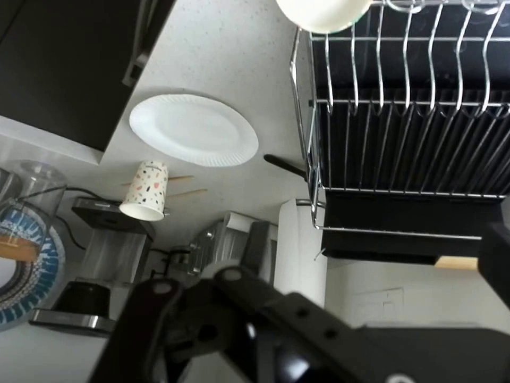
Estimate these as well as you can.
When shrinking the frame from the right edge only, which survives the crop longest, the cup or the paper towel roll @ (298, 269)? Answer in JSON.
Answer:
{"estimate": "the cup"}
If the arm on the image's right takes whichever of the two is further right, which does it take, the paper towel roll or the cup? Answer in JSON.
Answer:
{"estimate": "the paper towel roll"}
